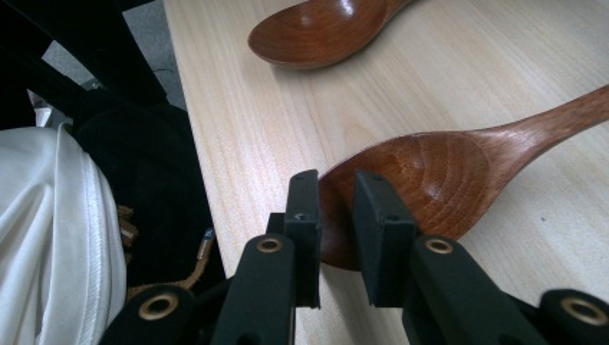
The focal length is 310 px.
the surface at <191, 240> z distance from camera: 8.6 inches.
range the surface at <378, 312> to the surface at <316, 39>: 4.6 inches.
the surface at <378, 312> z distance from camera: 4.0 inches.
camera-to-surface at <52, 250> distance: 6.4 inches.
